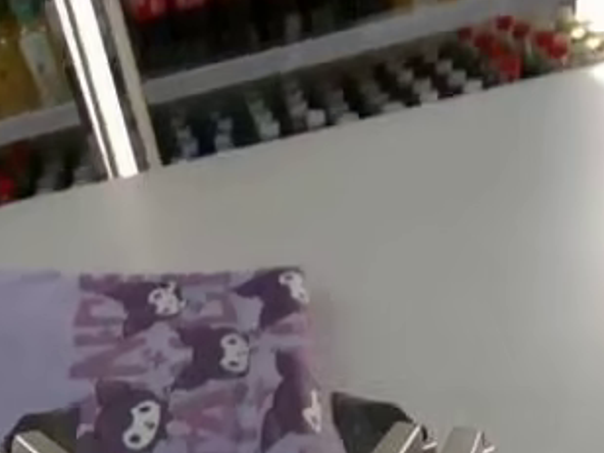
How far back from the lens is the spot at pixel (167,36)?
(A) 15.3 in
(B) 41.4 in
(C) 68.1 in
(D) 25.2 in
B
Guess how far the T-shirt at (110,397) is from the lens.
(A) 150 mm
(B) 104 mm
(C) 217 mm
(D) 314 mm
D
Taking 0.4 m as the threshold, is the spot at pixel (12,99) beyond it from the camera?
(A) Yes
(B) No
A
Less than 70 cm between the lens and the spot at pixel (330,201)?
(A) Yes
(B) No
A
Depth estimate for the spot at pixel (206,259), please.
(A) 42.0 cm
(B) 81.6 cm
A
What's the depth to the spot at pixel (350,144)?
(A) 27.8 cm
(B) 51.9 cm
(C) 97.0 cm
B
